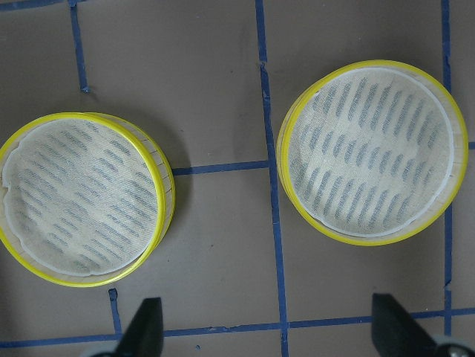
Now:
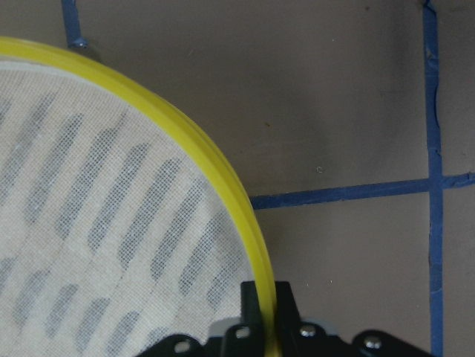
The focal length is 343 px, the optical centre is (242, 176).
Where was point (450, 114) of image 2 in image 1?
[277, 126]
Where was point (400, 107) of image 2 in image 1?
[250, 122]
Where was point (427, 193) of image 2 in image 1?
[268, 168]
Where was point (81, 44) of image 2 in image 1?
[86, 91]
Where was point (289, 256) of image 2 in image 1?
[195, 201]
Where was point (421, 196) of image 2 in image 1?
[265, 170]
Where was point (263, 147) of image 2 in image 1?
[180, 142]
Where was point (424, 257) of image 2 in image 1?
[268, 203]
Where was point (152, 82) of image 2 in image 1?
[122, 108]
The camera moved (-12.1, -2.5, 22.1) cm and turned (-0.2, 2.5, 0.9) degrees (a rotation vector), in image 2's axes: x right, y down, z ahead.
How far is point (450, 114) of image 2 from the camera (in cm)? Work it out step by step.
In image 1: (277, 126)
Lens distortion: small
Corrected for the turn = (277, 126) rotated by (0.2, -2.5, -0.9) degrees = (261, 125)
Disparity in x = 261 − 450 = -189 px
Pixels from centre = 261 − 242 = 19 px
Depth = (focal length × move right − pixels from centre × move ahead) / disparity = (343 × (-12.1) − 19 × 22.1) / (-189) = (-4150.3 − 419.9) / (-189) = -4570.2 / (-189) = 24.2 cm
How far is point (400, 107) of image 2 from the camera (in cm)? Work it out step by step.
In image 1: (250, 122)
Lens distortion: small
Corrected for the turn = (250, 122) rotated by (0.2, -2.5, -0.9) degrees = (234, 121)
Disparity in x = 234 − 400 = -166 px
Pixels from centre = 234 − 242 = -8 px
Depth = (focal length × move right − pixels from centre × move ahead) / disparity = (343 × (-12.1) − (-8) × 22.1) / (-166) = (-4150.3 − (-176.8)) / (-166) = -3973.5 / (-166) = 23.9 cm
